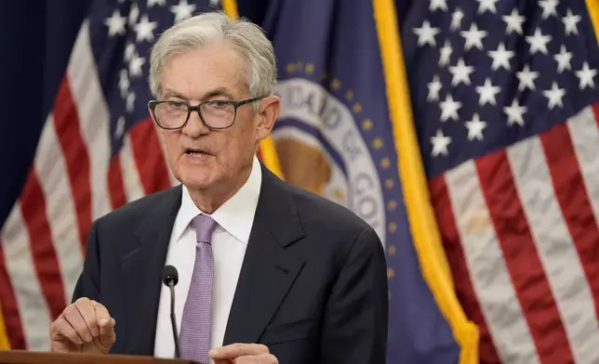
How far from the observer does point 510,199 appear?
7.83m

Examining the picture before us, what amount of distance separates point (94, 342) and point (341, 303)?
1.77ft

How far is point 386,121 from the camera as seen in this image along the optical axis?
8.05 m

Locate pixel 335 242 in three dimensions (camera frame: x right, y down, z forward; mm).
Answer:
(76, 130, 4652)

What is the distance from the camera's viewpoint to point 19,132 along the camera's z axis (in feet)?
29.5

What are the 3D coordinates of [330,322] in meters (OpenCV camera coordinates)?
(0.06, 0.29, 4.52)

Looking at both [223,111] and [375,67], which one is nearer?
[223,111]

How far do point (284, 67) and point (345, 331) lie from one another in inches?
149

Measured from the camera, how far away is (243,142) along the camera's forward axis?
4629mm

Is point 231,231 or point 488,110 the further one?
point 488,110

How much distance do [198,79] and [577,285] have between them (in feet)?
11.5

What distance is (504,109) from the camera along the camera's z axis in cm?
789

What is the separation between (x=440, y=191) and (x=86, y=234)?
150 centimetres

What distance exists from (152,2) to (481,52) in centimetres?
134

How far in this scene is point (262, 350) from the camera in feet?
13.2

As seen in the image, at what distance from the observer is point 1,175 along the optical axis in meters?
8.92

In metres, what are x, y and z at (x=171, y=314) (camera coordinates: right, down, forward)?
(-0.24, 0.25, 4.13)

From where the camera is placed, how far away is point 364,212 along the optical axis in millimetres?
8000

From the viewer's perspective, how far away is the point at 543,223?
7758 millimetres

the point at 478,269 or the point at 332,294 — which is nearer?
the point at 332,294

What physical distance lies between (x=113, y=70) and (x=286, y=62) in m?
0.83
